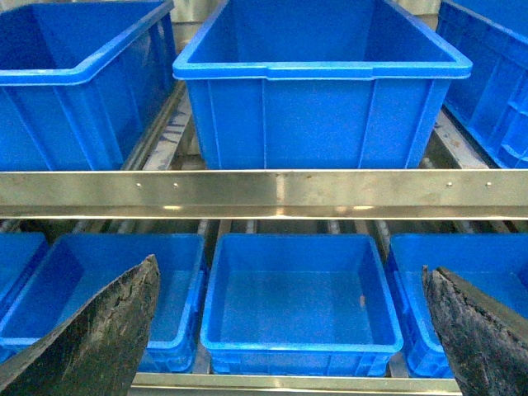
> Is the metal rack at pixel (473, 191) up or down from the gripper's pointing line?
In the end effector's frame, the vertical direction toward the metal rack at pixel (473, 191) is down.
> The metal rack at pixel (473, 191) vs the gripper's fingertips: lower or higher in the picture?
In the picture, the metal rack at pixel (473, 191) appears higher than the gripper's fingertips.
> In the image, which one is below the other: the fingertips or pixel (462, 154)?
In the image, the fingertips are below pixel (462, 154).
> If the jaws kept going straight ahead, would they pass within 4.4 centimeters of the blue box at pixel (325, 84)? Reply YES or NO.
NO
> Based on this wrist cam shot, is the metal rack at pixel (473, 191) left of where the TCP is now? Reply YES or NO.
NO
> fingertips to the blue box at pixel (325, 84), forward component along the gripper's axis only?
In the gripper's forward direction, the gap from the tips to the blue box at pixel (325, 84) measures 34.3 centimeters.
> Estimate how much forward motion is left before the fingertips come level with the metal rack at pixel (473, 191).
Along the gripper's pointing direction, the metal rack at pixel (473, 191) lies ahead of the fingertips by 30.7 centimeters.
